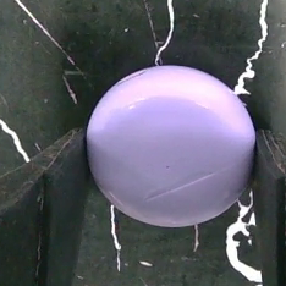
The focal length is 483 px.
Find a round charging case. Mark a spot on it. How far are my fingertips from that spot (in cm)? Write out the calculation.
Where the fingertips would meet: at (173, 139), depth ≈ 14.9 cm
Round charging case: at (171, 136), depth ≈ 12.8 cm
Ahead = object depth - fingertip depth = 12.8 - 14.9 = -2.1 cm
Right of the fingertips ≈ 0.1 cm
Down from the fingertips ≈ -0.3 cm
Distance = sqrt(ahead^2 + right^2 + down^2) = sqrt((-2.1)^2 + 0.1^2 + (-0.3)^2) = 2.1 cm
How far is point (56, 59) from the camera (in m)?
0.146
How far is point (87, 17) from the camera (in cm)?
14.1
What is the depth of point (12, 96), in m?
0.151
